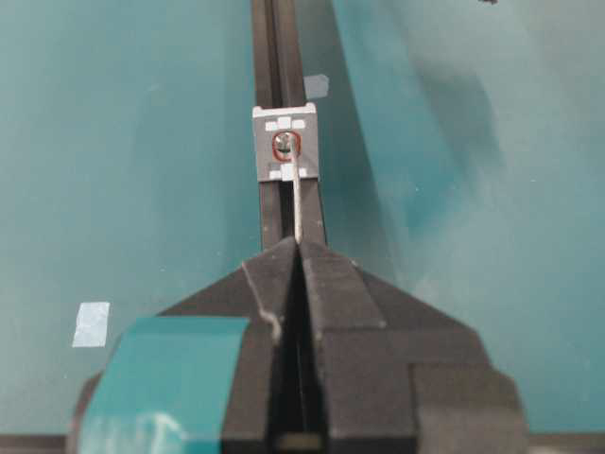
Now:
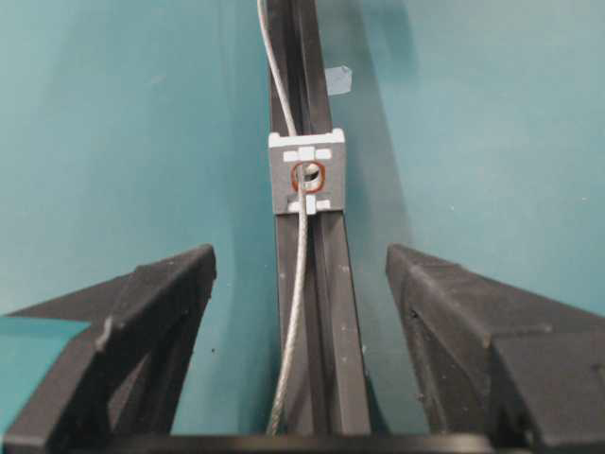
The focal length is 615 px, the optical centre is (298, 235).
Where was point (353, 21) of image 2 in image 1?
[330, 37]
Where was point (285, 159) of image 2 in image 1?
[267, 128]
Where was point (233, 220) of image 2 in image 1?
[222, 202]
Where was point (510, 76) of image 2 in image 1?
[470, 82]
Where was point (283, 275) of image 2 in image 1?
[266, 228]
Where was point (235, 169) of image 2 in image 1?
[225, 160]
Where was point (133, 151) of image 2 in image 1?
[133, 146]
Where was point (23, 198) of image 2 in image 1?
[34, 184]
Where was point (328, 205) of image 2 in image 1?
[304, 173]
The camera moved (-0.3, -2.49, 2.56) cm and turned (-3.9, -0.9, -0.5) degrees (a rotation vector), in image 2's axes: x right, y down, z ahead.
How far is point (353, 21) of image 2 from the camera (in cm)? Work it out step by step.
In image 1: (330, 37)
Lens distortion: small
With the camera's turn undone = (330, 37) rotated by (3.9, 0.9, 0.5) degrees = (343, -10)
Disparity in y = -10 - 21 = -31 px
Pixels from centre = -10 - 235 = -245 px
Depth = (focal length * move down - pixels from centre * move ahead) / disparity = (615 * (-2.49) - (-245) * 2.56) / (-31) = (-1531.35 - (-627.2)) / (-31) = -904.15 / (-31) = 29.2 cm
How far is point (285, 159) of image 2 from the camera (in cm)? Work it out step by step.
In image 1: (267, 128)
Lens distortion: small
With the camera's turn undone = (267, 128) rotated by (3.9, 0.9, 0.5) degrees = (277, 84)
Disparity in y = 84 - 159 = -75 px
Pixels from centre = 84 - 235 = -151 px
Depth = (focal length * move down - pixels from centre * move ahead) / disparity = (615 * (-2.49) - (-151) * 2.56) / (-75) = (-1531.35 - (-386.56)) / (-75) = -1144.79 / (-75) = 15.3 cm
